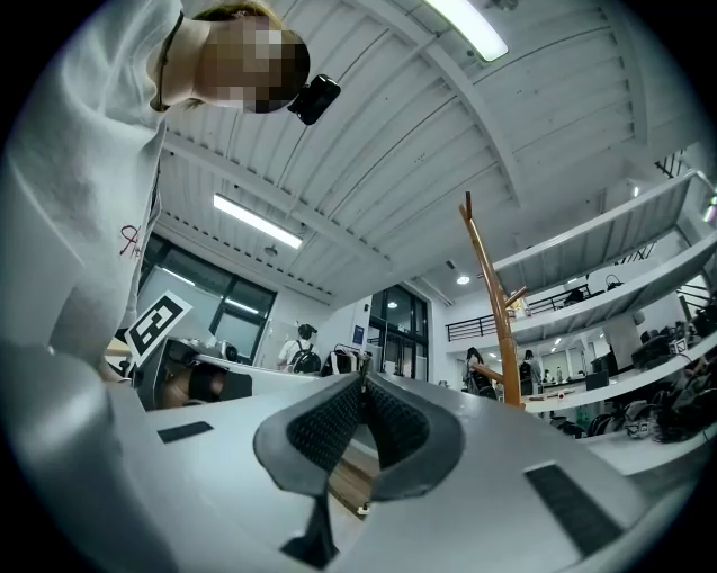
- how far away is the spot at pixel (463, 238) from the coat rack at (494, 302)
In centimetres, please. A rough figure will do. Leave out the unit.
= 187
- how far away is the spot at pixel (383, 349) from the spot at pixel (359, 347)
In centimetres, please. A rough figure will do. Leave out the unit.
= 117
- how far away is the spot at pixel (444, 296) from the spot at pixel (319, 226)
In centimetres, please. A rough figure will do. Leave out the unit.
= 611
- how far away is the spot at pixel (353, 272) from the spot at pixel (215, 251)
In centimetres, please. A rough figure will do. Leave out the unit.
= 269
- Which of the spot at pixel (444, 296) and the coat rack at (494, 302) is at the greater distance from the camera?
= spot at pixel (444, 296)
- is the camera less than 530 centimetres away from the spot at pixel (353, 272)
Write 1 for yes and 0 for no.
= 1
